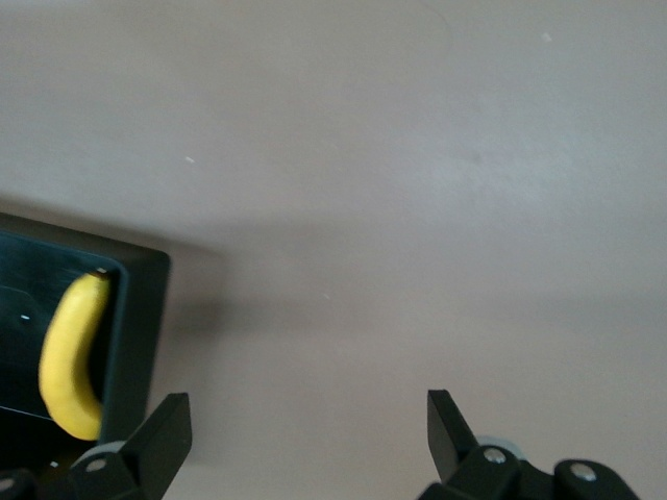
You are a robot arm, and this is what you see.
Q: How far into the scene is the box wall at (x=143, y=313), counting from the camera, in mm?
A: Approximately 384 mm.
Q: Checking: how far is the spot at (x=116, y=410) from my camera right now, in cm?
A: Approximately 36.0 cm.
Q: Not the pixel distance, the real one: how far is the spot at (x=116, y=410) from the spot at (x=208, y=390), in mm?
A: Approximately 99 mm.
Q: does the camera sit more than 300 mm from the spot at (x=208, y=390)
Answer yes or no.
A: Yes.
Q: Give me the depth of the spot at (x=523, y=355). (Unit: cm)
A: Approximately 41.3 cm.
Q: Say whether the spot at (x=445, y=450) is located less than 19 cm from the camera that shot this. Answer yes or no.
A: Yes.
